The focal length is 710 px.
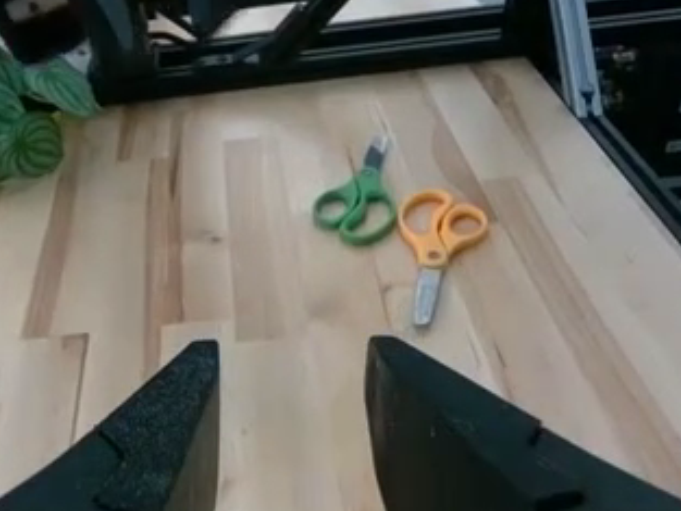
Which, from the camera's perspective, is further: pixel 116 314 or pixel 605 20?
pixel 605 20

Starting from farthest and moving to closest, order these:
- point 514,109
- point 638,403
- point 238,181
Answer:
point 514,109
point 238,181
point 638,403

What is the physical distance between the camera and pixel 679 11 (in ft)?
2.19

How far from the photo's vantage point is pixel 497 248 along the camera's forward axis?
1.512ft

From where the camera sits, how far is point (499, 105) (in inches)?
23.33

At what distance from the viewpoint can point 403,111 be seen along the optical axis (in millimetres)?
588

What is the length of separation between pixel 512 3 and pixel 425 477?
2.017 ft

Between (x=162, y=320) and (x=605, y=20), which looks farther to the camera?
(x=605, y=20)

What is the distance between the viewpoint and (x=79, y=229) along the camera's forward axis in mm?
479

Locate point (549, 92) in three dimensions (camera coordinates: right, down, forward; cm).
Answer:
(16.7, -13.3, 60.5)

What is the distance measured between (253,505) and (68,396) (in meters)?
0.12

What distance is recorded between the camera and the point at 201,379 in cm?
8.7

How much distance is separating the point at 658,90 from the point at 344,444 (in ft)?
1.67

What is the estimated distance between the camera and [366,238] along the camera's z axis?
0.46m

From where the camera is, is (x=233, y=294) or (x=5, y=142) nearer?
(x=233, y=294)

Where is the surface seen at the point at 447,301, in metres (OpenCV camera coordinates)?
(0.060, 0.027, 0.428)

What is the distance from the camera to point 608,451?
0.35m

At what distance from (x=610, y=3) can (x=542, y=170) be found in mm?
255

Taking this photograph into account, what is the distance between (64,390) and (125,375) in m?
0.03

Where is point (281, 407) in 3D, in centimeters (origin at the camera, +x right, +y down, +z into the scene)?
(-3.1, 7.9, 36.8)

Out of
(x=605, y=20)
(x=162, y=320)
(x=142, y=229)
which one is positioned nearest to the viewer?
(x=162, y=320)

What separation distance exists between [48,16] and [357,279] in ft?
0.76

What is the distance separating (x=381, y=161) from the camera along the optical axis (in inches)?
21.00
